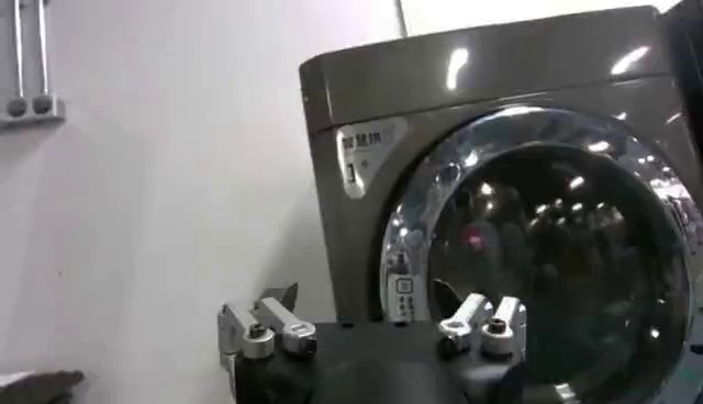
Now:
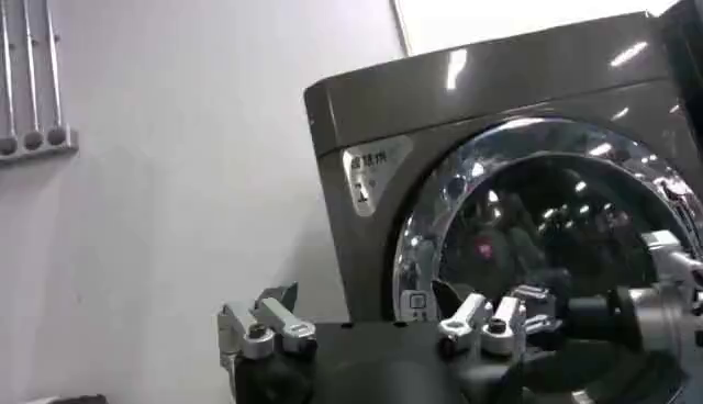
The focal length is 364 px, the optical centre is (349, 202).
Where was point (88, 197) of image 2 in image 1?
[73, 169]
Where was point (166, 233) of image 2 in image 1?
[152, 211]
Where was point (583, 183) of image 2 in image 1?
[579, 179]
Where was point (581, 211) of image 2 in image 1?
[574, 208]
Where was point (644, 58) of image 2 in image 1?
[647, 54]
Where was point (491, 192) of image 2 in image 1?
[484, 182]
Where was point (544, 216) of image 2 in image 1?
[536, 211]
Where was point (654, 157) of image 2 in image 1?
[651, 156]
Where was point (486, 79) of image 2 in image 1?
[486, 65]
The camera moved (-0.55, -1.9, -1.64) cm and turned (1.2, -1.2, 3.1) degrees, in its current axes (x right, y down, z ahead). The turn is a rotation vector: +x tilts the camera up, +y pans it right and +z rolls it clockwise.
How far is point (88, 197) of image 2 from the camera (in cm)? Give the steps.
Same point in image 1: (73, 169)
Lens distortion: small
Corrected for the turn = (73, 169) rotated by (-1.2, 1.2, -3.1) degrees = (84, 192)
Parallax in y = 192 − 197 = -5 px, too small to triangulate
Depth ≈ 141.5 cm
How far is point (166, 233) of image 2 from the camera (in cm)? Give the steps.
Same point in image 1: (152, 211)
Lens distortion: small
Corrected for the turn = (152, 211) rotated by (-1.2, 1.2, -3.1) degrees = (163, 229)
Parallax in y = 229 − 233 = -4 px, too small to triangulate
Depth ≈ 137.6 cm
